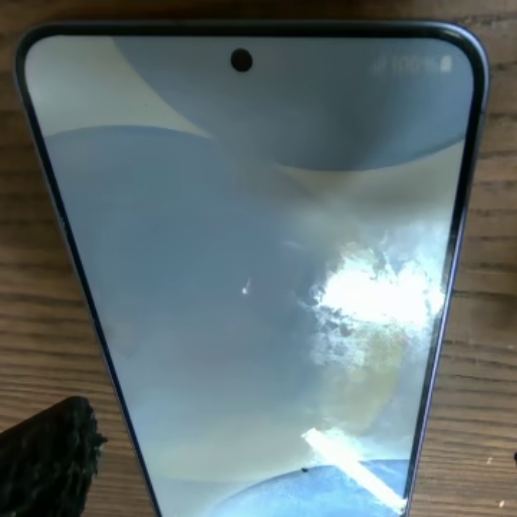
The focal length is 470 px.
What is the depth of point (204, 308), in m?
0.098
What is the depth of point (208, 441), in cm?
12.1
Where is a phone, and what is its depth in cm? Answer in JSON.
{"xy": [310, 460], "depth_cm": 12.3}
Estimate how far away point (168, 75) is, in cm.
7.3
